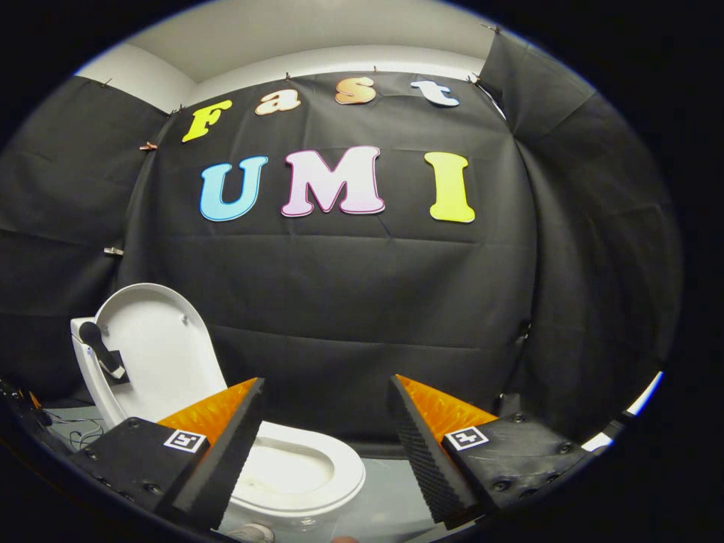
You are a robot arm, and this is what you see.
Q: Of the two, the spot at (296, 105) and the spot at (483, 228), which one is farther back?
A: The spot at (296, 105)
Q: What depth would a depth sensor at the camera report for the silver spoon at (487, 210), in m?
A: I don't see the silver spoon anywhere in the frame.
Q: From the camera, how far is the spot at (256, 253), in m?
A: 0.822 meters
